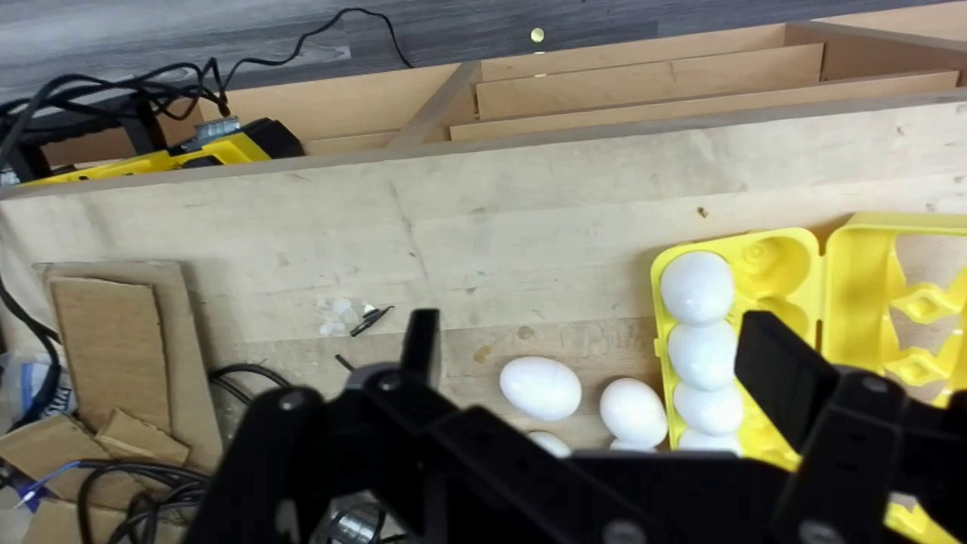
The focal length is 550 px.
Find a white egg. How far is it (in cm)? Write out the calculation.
Position in the image: (539, 382)
Endpoints: (500, 374), (579, 400)
Span in pixels = √((579 − 500)² + (400 − 374)²) = 83 px
Real span ≈ 6.2 cm
Distance = focal length × real span ÷ span in pixels = 550 × 6.2 ÷ 83 = 41.1 cm
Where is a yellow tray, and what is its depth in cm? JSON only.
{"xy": [831, 293], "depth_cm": 37.9}
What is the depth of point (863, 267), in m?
0.369
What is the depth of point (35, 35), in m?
1.283
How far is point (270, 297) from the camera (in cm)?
42.8
